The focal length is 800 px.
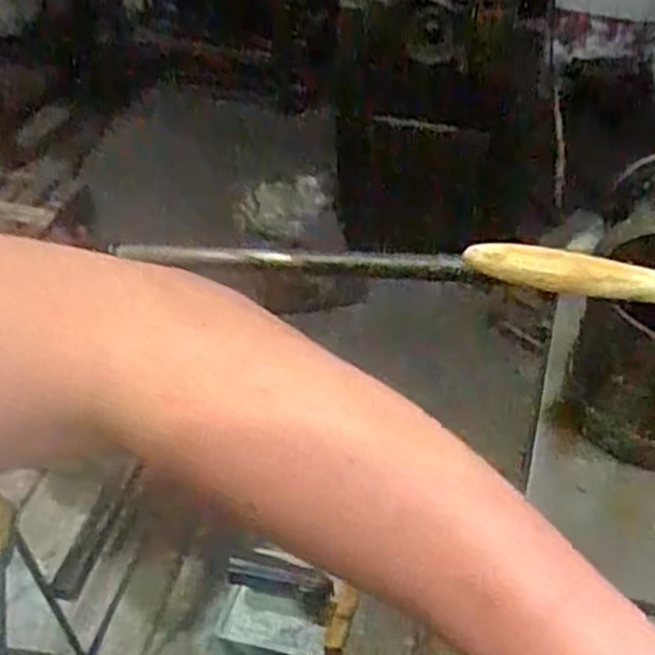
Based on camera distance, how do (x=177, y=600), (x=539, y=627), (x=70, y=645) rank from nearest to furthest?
(x=539, y=627) → (x=70, y=645) → (x=177, y=600)

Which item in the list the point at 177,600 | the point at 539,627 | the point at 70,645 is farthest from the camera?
the point at 177,600

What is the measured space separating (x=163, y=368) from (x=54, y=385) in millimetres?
29

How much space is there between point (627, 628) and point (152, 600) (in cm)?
128.1

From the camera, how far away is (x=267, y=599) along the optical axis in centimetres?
64.9

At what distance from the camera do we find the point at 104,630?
1348 millimetres

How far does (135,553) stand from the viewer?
4.703 feet

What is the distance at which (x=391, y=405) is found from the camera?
9.48 inches

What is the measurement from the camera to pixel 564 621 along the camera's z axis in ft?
0.743

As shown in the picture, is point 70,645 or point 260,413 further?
point 70,645

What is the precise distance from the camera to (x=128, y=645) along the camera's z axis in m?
1.339

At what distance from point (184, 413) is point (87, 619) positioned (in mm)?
1284

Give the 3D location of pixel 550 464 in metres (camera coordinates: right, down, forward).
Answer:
(0.092, 0.057, 0.319)

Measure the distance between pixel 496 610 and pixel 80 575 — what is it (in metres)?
1.010

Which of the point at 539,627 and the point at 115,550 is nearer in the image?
the point at 539,627

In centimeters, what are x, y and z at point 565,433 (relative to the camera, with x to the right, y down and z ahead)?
(10.0, 4.5, 32.4)

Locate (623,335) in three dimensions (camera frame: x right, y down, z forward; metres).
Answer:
(0.110, 0.003, 0.290)

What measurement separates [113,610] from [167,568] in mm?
112

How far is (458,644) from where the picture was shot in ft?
0.757

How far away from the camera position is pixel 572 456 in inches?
12.61

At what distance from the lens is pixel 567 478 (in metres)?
0.315

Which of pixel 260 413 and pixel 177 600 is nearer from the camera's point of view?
pixel 260 413

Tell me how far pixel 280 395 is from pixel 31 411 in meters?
0.066
